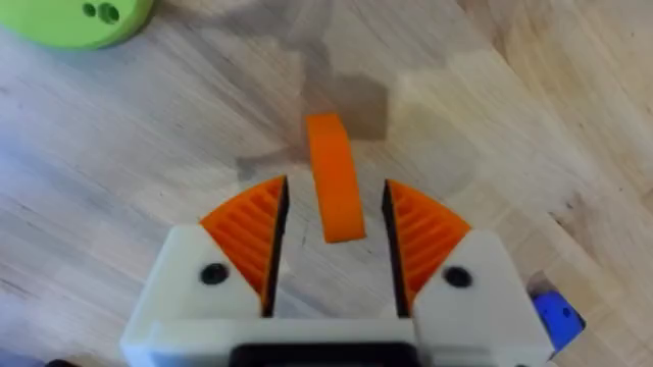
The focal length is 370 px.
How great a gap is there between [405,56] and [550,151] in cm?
13.2

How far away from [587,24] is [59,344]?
1.434ft

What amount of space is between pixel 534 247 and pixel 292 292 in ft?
0.651

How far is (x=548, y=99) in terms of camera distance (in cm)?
25.4

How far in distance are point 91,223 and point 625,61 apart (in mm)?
375

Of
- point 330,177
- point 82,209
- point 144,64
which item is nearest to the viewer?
point 330,177

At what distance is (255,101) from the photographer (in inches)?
9.12

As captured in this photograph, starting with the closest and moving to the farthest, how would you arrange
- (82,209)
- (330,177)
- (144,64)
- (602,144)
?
(330,177) → (144,64) → (82,209) → (602,144)

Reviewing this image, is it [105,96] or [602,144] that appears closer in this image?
[105,96]

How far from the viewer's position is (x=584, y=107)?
10.20 inches

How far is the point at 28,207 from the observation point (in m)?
0.241

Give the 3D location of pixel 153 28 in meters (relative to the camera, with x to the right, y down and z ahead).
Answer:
(-0.099, -0.084, 0.209)

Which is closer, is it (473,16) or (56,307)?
(473,16)

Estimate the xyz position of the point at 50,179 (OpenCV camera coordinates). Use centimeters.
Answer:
(-17.7, 0.1, 23.6)

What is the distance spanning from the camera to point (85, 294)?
0.271 metres

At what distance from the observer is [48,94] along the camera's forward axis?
0.216 m

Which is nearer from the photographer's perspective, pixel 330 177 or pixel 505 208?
pixel 330 177

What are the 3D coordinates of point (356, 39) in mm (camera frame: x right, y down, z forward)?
(15, -84, 224)

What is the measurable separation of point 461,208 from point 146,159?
0.223 m

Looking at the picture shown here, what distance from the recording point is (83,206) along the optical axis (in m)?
0.245

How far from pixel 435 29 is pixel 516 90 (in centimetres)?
7.2

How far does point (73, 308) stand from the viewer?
275mm

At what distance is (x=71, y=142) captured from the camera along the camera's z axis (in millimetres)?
228
